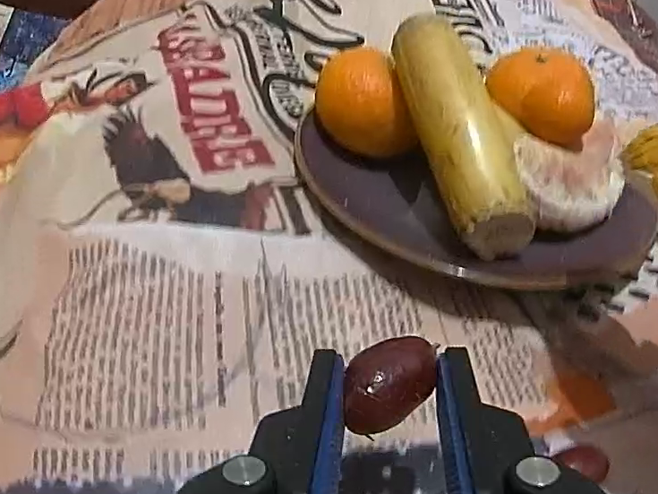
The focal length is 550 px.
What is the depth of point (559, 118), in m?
0.26
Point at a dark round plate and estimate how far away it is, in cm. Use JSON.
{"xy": [390, 204], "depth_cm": 25.9}
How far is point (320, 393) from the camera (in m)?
0.10
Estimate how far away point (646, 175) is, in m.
0.15
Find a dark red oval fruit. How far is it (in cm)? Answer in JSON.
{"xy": [390, 378], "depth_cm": 11.7}
